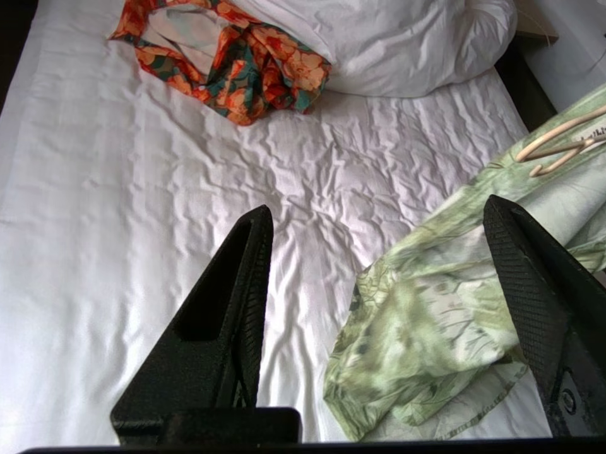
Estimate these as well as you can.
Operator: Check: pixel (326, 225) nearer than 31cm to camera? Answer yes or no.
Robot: No
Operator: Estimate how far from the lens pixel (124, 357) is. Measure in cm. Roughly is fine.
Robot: 57cm
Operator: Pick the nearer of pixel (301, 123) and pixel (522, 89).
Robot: Pixel (301, 123)
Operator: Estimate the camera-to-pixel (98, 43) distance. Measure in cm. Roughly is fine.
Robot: 89cm
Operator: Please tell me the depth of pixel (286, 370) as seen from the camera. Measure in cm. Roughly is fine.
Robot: 60cm
